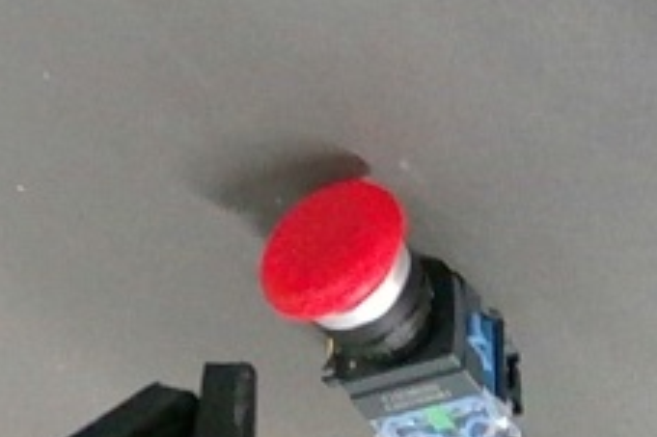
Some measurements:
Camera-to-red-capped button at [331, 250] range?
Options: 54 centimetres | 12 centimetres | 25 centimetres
25 centimetres

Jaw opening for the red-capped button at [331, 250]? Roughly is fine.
4 centimetres.

